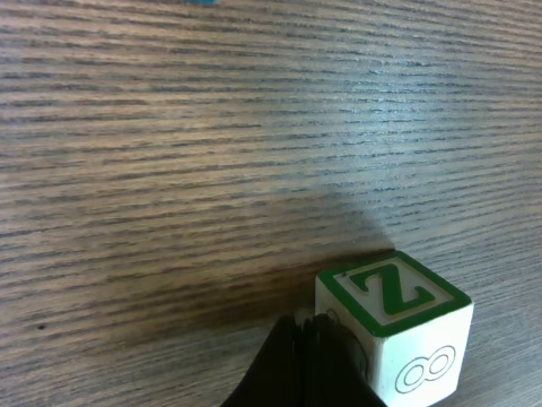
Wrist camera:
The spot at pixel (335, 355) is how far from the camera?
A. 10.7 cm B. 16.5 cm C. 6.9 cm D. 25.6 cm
C
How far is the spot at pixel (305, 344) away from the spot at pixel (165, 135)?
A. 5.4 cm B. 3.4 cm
A
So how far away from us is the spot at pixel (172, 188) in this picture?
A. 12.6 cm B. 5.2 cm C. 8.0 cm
C
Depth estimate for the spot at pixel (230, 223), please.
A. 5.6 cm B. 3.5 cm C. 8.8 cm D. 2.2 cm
C
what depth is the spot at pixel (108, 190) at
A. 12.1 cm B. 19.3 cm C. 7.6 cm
C
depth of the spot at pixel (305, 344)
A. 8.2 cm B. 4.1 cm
A
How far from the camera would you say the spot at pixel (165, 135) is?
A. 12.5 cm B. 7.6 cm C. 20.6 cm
B
